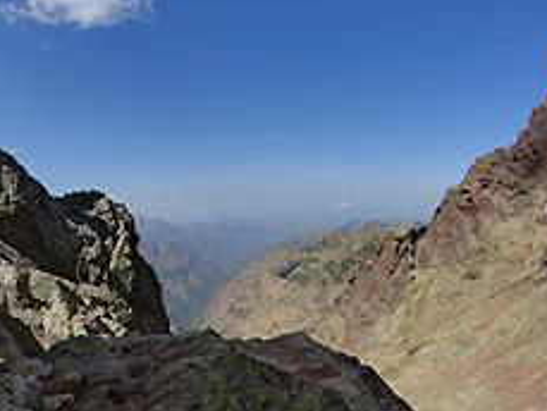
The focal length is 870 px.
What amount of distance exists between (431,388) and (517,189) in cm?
2542

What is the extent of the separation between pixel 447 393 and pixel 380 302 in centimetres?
2620

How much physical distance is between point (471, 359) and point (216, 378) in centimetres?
4044

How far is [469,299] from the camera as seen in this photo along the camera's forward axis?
61.7 m

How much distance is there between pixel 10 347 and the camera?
23038mm

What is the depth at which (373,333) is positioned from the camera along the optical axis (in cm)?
6549

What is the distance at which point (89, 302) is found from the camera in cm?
3251

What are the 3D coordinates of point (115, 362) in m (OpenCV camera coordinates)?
(-2.06, 2.29, 14.22)

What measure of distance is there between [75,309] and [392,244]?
49.6m

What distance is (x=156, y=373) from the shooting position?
13195 mm

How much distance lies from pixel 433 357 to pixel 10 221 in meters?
24.8

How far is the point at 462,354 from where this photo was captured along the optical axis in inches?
2019

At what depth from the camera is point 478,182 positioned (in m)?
71.2

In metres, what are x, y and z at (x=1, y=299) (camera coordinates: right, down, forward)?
(-7.20, 2.74, 29.24)

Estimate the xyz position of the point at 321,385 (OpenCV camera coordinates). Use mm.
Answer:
(726, 2502, 12545)

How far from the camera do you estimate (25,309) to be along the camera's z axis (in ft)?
96.5

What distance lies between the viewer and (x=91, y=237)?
145 ft
